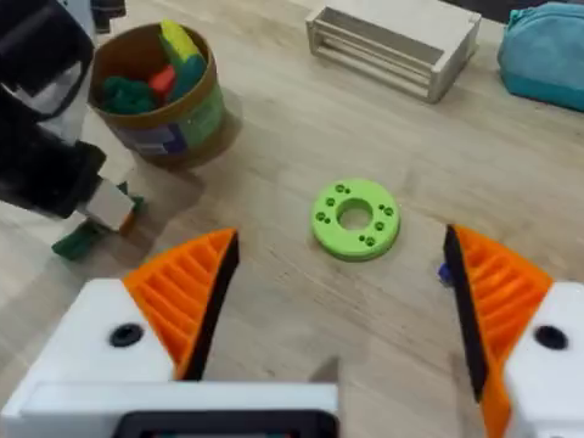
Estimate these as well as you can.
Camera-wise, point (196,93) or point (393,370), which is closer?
Pretty sure it's point (393,370).

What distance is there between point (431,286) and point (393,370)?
Estimated: 87 mm.

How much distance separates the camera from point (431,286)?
It's about 419 mm away.

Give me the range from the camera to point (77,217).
Its depth is about 521 mm.

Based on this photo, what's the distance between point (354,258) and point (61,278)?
Roughly 307 mm in a straight line.

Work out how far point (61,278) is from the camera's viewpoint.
487 mm from the camera.

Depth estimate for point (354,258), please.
The camera is 433 mm from point (354,258).

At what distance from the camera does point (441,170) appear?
Point (441,170) sits about 477 mm away.

